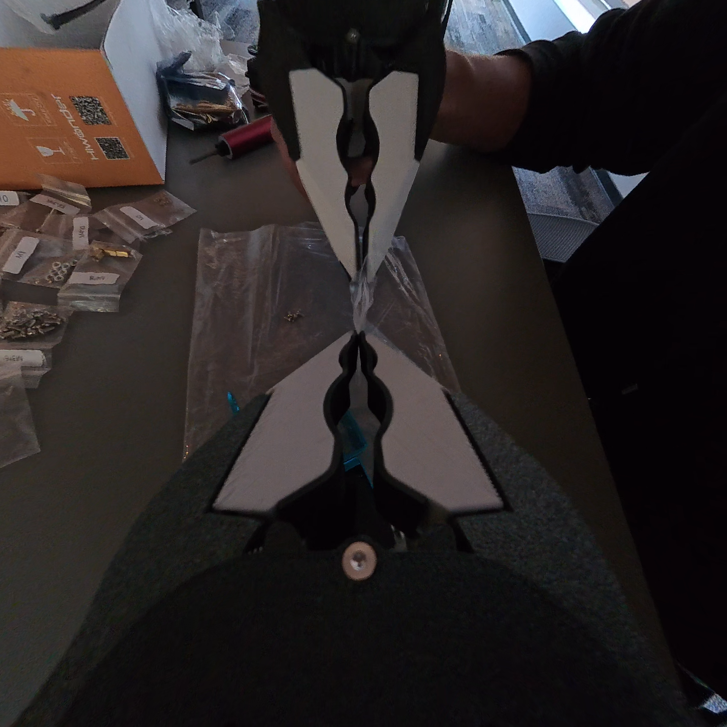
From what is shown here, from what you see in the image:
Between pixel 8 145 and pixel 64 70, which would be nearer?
pixel 64 70

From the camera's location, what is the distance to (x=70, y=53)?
7.43 inches

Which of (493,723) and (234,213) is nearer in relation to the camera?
(493,723)

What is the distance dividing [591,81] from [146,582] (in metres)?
0.458

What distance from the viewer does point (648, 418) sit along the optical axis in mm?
208

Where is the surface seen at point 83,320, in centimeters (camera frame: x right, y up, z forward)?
(-18.5, 2.8, 20.2)

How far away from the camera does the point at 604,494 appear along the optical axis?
18.9 cm

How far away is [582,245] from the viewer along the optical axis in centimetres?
31.4

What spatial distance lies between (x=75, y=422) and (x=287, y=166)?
0.649 feet

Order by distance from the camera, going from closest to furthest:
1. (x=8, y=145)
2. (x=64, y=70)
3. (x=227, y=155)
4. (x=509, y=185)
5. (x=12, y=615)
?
(x=12, y=615) < (x=64, y=70) < (x=8, y=145) < (x=227, y=155) < (x=509, y=185)

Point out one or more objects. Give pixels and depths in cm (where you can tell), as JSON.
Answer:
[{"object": "clear plastic bag", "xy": [255, 314]}, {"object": "dark table", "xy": [118, 413], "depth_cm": 17.8}]

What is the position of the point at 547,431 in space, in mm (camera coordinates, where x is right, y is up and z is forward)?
(124, -45, 205)

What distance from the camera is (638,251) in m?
0.241

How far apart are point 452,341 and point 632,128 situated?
0.280 m

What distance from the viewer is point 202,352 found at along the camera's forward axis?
201mm

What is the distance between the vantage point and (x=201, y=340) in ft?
0.674

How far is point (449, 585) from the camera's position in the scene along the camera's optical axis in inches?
1.92

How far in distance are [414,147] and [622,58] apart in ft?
0.929
